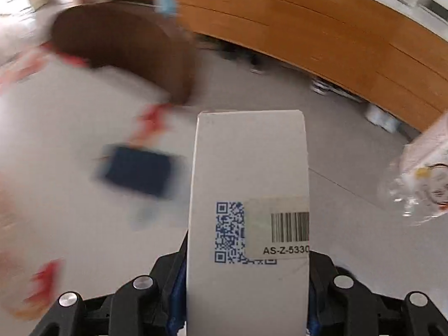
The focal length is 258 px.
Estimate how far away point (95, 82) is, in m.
0.390
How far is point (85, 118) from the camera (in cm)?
34.8
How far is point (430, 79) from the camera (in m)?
0.869
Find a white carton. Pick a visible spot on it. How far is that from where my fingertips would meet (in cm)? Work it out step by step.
Where the fingertips would meet: pixel (243, 243), depth ≈ 13.1 cm
White carton: pixel (249, 214), depth ≈ 8.4 cm
Ahead = object depth - fingertip depth = 8.4 - 13.1 = -4.7 cm
Right of the fingertips ≈ 0.2 cm
Down from the fingertips ≈ -2.2 cm
Distance = sqrt(ahead^2 + right^2 + down^2) = sqrt((-4.7)^2 + 0.2^2 + (-2.2)^2) = 5.2 cm
